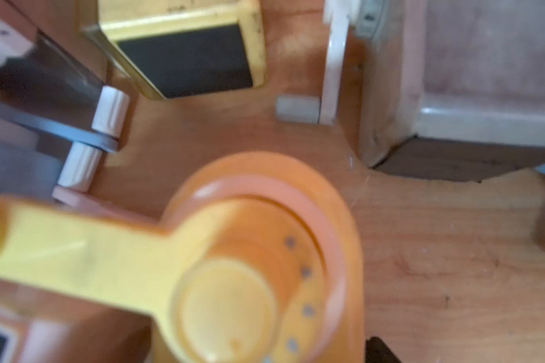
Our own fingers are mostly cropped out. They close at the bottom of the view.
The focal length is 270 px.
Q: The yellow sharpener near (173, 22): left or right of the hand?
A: Left.
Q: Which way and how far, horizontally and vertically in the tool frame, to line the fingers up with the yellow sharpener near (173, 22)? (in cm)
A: 3.4 cm left, 9.8 cm up.
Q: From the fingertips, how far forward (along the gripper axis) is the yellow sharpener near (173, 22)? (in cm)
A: 3.6 cm.
